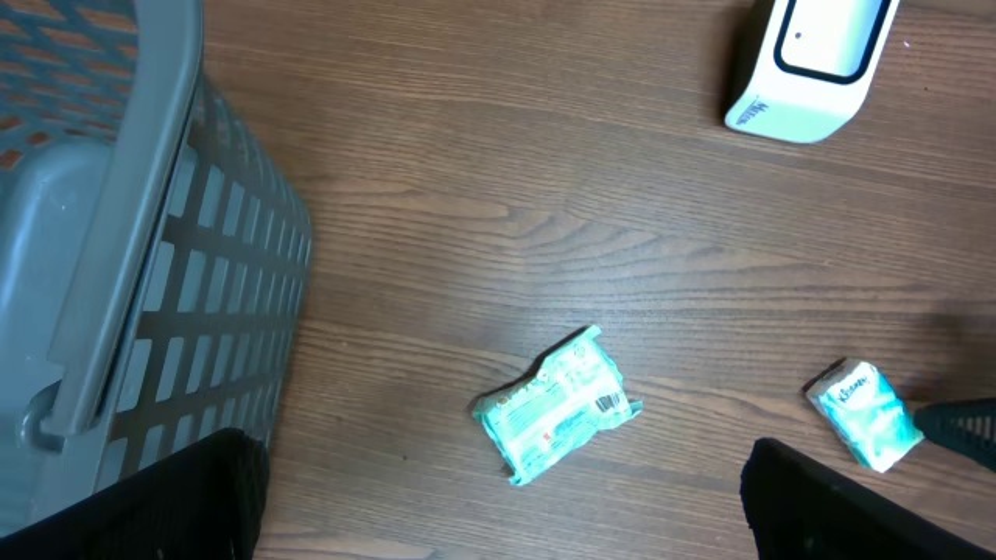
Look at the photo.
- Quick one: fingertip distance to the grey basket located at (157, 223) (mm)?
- roughly 128 mm
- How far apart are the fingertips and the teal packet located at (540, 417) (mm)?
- roughly 297 mm
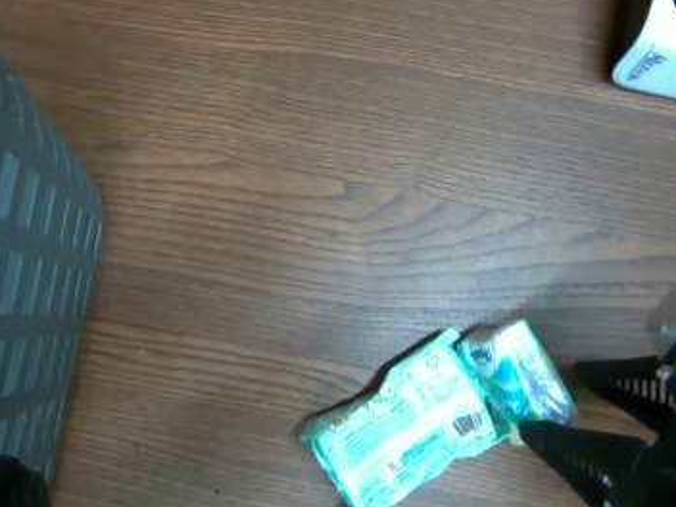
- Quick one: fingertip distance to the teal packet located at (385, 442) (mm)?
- roughly 298 mm
